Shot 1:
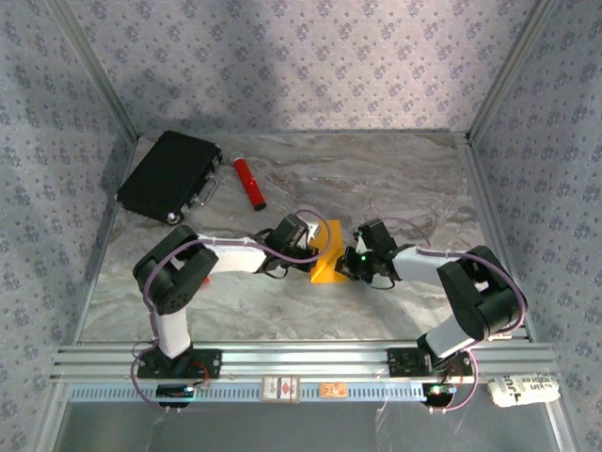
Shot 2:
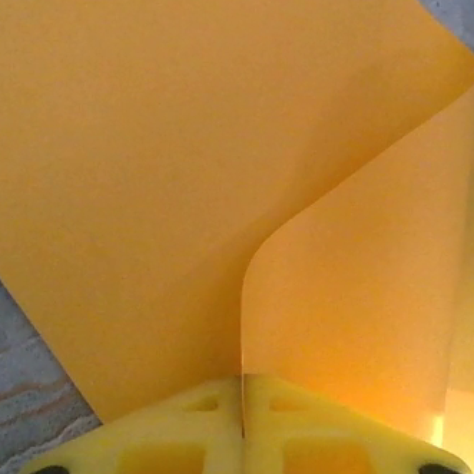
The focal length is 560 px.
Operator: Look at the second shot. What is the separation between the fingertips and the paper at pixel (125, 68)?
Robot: 2.3 inches
